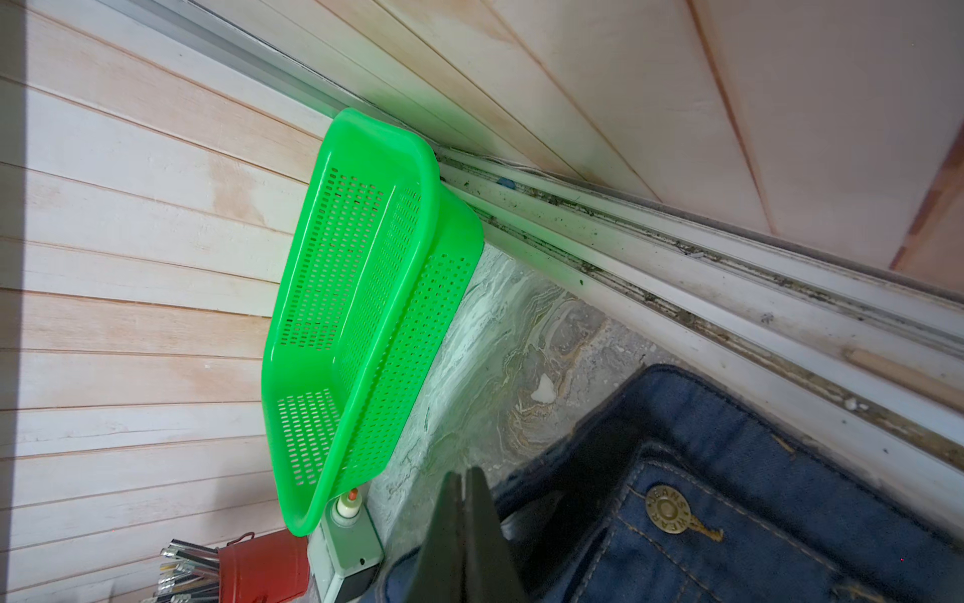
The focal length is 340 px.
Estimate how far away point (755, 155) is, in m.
0.13
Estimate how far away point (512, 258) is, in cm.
29.0
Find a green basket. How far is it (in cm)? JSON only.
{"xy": [386, 245], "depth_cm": 44.5}
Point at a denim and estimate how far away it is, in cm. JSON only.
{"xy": [818, 538], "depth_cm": 14.5}
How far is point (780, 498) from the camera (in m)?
0.15
